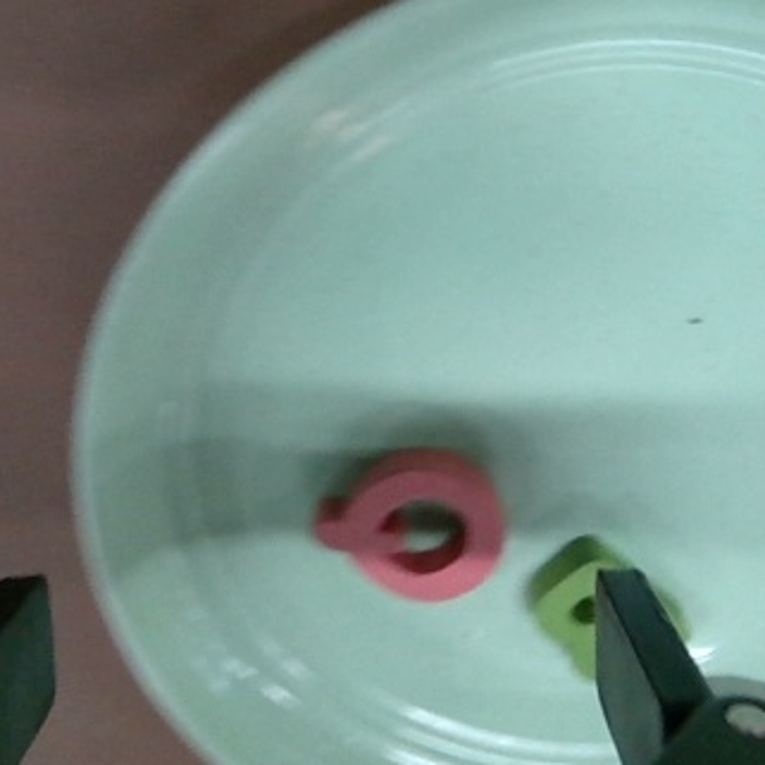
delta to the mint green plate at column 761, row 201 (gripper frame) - 7.8 centimeters right, 6.8 centimeters up, 0.6 centimeters forward
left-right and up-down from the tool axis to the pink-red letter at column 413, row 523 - 1.7 centimeters right, 0.2 centimeters up
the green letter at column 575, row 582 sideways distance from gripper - 5.0 centimeters right
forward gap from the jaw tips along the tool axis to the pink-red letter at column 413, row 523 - 2.5 centimeters
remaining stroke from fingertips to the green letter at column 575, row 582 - 2.2 centimeters
